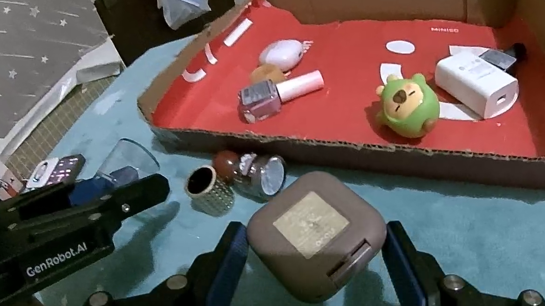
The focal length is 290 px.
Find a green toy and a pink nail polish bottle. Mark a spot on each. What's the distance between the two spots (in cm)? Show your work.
Green toy: pixel (409, 107), depth ≈ 17.6 cm
Pink nail polish bottle: pixel (278, 93), depth ≈ 24.8 cm
Difference in the image plane ≈ 9.6 cm
Depth difference = 24.8 - 17.6 = 7.2 cm
Total distance = sqrt(difference in the image plane^2 + depth difference^2) = sqrt(9.6^2 + 7.2^2) = 12.0 cm
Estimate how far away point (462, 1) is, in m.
0.28
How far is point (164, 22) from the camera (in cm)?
105.5
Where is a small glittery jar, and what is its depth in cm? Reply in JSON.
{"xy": [262, 179], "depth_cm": 17.8}
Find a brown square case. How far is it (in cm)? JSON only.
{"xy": [316, 242], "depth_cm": 10.5}
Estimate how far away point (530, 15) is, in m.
0.21
